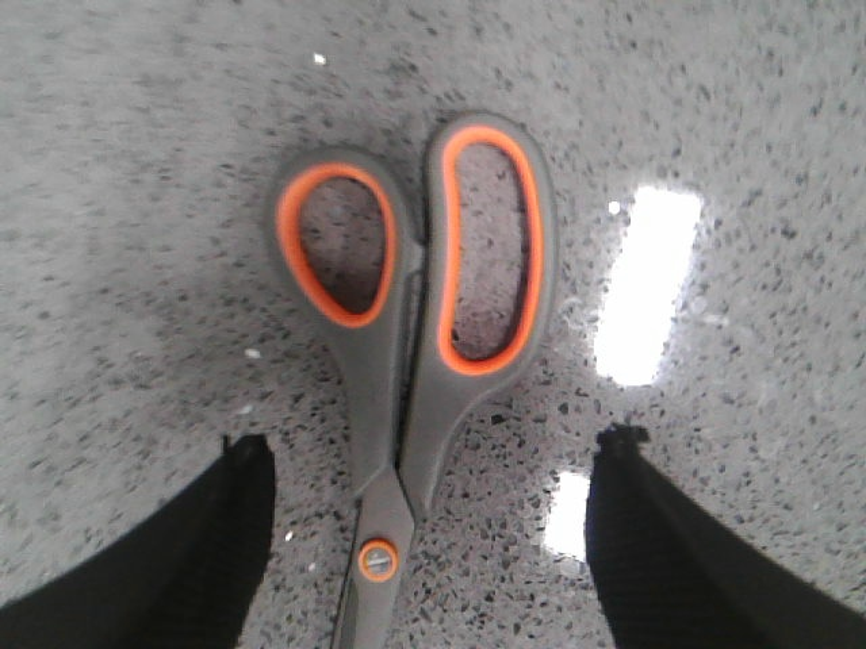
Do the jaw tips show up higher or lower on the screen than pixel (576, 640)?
higher
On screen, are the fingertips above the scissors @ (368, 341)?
no
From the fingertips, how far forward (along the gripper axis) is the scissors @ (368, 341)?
6 cm
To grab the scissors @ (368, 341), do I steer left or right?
left
